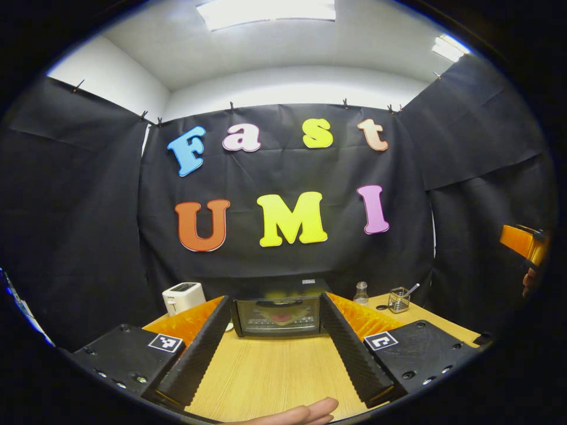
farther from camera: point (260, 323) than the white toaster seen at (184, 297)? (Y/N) N
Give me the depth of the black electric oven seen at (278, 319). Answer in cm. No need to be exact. About 52 cm from the camera.
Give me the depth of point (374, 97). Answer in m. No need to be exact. Somewhere near 1.17 m.
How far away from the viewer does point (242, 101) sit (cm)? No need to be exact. That's 109 cm.
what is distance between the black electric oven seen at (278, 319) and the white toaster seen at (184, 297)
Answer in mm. Estimated: 376 mm.
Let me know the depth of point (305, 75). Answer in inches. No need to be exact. Looks like 55 in.
